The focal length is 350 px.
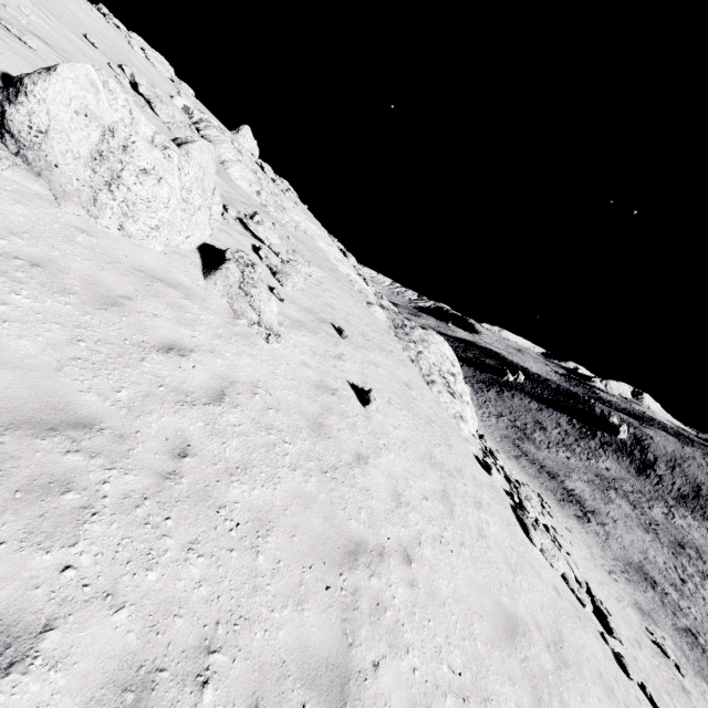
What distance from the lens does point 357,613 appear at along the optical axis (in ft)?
15.1

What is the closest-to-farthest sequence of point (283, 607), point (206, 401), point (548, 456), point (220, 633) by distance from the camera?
point (220, 633)
point (283, 607)
point (206, 401)
point (548, 456)

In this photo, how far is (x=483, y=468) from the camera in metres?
14.9

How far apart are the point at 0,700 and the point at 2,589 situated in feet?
2.28

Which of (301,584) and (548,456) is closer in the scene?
(301,584)

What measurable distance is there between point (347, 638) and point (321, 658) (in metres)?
0.50

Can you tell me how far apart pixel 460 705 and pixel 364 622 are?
1728mm

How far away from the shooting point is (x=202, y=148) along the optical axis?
30.2 ft

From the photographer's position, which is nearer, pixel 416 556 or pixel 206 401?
pixel 206 401

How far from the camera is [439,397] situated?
1752cm

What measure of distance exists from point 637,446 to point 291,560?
84.0 metres

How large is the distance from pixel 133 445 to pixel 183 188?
258 inches

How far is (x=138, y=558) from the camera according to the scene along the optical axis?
3.40 meters

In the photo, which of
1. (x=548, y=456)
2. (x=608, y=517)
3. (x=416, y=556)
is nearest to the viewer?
(x=416, y=556)

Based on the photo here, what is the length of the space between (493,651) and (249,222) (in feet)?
46.4

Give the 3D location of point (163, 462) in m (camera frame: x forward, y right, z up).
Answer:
(4.30, -2.32, -1.33)

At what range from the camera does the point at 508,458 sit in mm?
44188

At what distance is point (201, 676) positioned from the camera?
121 inches

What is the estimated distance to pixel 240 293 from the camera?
858 centimetres

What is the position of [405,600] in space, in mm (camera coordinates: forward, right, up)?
(5410, 786, -3762)

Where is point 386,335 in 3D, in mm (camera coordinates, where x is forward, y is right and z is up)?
(18359, 1693, 947)

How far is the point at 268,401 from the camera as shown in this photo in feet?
22.2

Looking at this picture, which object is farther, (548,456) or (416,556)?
(548,456)
